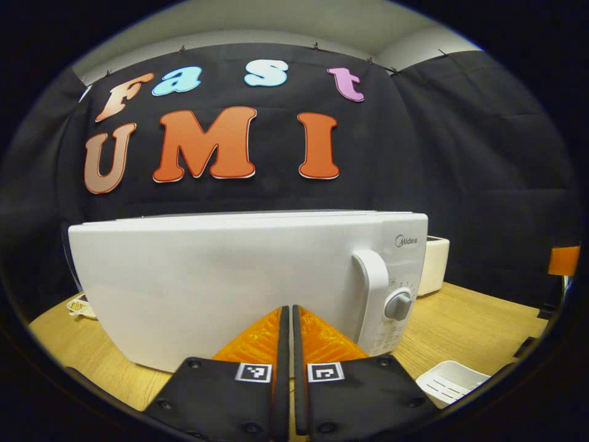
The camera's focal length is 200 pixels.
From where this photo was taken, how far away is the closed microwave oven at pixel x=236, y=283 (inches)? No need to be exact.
6
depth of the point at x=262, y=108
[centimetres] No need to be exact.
65
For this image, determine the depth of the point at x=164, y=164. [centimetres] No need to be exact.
57
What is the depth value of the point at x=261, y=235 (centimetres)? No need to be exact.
15
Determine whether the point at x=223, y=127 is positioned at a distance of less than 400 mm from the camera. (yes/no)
no
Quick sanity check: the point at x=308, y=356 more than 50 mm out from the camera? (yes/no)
yes
